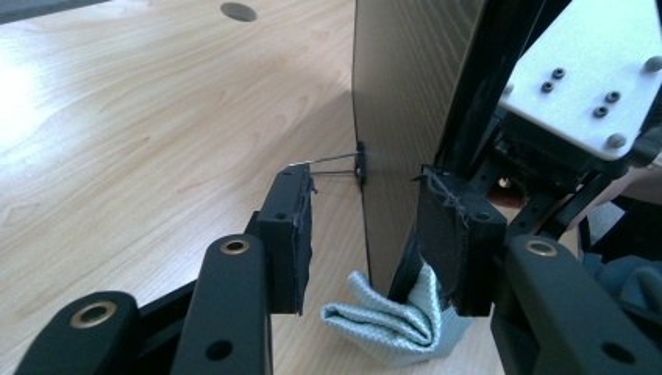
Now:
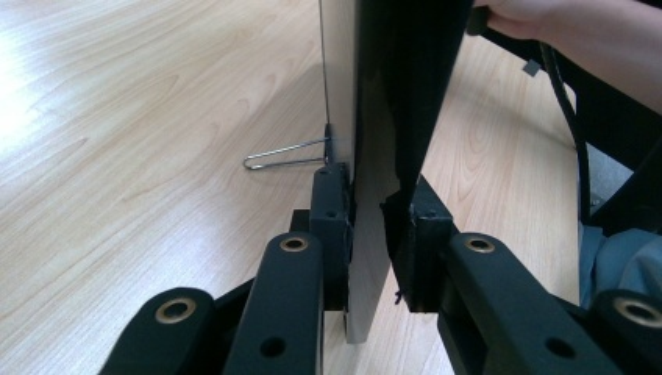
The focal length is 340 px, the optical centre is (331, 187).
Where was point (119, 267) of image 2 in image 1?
[175, 246]
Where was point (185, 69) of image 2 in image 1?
[231, 86]
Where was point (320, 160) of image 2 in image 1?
[350, 172]
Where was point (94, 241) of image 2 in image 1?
[154, 222]
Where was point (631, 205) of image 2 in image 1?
[628, 236]
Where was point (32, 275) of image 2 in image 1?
[103, 245]
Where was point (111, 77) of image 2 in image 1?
[169, 88]
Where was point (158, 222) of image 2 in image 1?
[208, 211]
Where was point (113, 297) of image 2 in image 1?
[169, 270]
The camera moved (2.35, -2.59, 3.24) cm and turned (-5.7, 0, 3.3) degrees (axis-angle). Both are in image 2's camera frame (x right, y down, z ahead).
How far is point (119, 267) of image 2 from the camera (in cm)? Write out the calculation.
Match in image 1: (175, 246)
Lens distortion: small
Without the rotation = (175, 246) rotated by (5.7, 0, -3.3) degrees = (180, 220)
Disparity in x = 180 - 119 = 61 px
Pixels from centre = 180 - 331 = -151 px
Depth = (focal length × move right - pixels from centre × move ahead) / disparity = (340 × 2.35 - (-151) × 3.24) / 61 = (799 - (-489.24)) / 61 = 1288.24 / 61 = 21.1 cm
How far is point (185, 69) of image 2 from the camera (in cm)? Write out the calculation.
Match in image 1: (231, 86)
Lens distortion: small
Without the rotation = (231, 86) rotated by (5.7, 0, -3.3) degrees = (221, 54)
Disparity in x = 221 - 185 = 36 px
Pixels from centre = 221 - 331 = -110 px
Depth = (focal length × move right - pixels from centre × move ahead) / disparity = (340 × 2.35 - (-110) × 3.24) / 36 = (799 - (-356.4)) / 36 = 1155.4 / 36 = 32.1 cm
